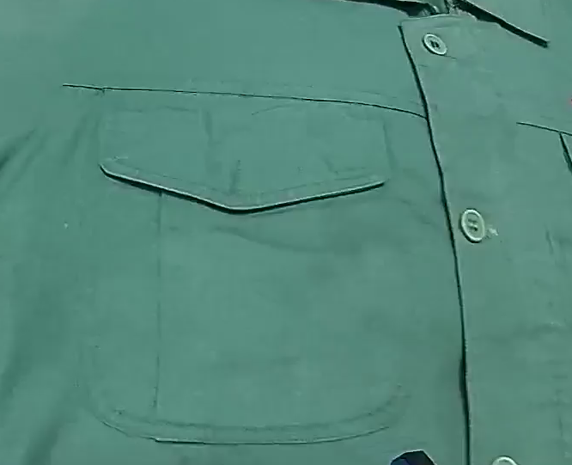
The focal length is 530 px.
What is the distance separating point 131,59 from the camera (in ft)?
0.820

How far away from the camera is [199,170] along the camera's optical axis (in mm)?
223

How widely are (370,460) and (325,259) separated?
0.258 feet

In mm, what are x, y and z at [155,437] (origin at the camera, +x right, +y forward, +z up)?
(-46, 178, -75)

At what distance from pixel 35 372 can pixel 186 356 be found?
0.206 ft

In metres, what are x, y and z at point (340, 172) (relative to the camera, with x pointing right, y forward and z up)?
(0.024, 0.224, 0.026)

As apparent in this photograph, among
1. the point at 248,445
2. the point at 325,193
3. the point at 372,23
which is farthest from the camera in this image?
the point at 372,23

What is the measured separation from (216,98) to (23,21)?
0.442ft

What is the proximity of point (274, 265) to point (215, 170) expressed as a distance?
0.161 ft

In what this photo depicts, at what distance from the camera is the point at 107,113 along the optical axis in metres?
0.238

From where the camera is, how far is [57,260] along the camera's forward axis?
20.8 cm

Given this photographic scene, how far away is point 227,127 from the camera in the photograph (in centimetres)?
23.3

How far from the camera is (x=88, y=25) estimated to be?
0.858 feet

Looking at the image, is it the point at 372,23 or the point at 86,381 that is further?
the point at 372,23

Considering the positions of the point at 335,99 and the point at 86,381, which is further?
the point at 335,99

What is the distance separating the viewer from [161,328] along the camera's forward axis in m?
0.196

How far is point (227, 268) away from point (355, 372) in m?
0.064

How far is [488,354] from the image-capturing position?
190 millimetres

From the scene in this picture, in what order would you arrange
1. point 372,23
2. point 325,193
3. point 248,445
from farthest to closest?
1. point 372,23
2. point 325,193
3. point 248,445

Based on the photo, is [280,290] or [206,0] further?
[206,0]

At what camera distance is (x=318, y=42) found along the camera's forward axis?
0.831 ft

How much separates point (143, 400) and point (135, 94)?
143 millimetres

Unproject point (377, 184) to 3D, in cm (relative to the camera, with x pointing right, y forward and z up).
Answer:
(3.9, 22.2, 2.1)
